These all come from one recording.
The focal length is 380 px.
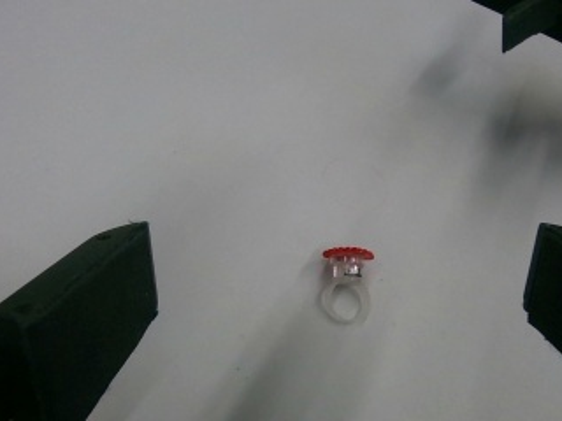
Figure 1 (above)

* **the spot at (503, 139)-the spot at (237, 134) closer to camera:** the spot at (237, 134)
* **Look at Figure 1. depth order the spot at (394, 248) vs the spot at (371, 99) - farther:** the spot at (371, 99)
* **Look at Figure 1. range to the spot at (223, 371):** 15.3 centimeters
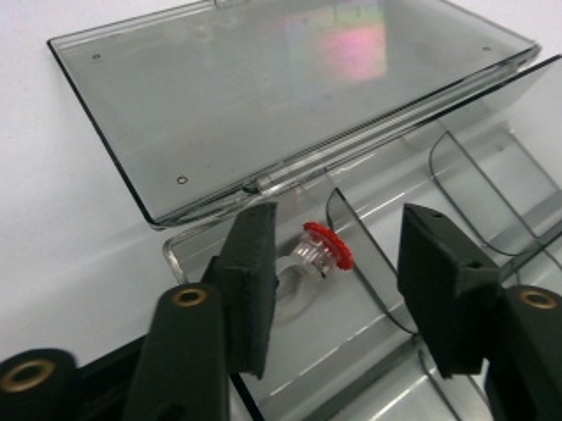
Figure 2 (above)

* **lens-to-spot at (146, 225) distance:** 15.4 centimeters
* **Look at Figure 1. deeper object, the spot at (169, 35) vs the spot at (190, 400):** the spot at (169, 35)
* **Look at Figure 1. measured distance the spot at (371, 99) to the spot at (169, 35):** 14.9 centimeters
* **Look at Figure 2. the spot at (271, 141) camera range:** 13.8 centimeters
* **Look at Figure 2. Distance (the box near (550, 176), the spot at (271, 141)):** 15.0 centimeters
